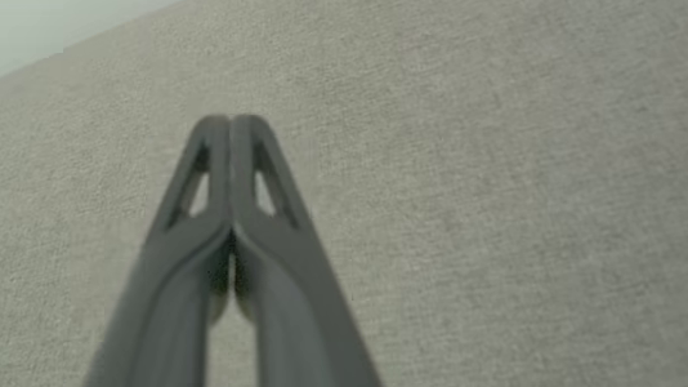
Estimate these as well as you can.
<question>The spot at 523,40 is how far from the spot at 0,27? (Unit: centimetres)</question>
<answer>63.6</answer>
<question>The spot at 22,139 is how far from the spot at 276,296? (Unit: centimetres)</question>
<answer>40.2</answer>
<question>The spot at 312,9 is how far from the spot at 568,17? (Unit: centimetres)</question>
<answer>15.1</answer>
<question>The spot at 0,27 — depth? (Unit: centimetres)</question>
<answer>67.8</answer>
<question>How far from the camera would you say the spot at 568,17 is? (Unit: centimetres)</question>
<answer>29.5</answer>
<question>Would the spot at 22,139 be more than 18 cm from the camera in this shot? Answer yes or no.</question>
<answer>yes</answer>
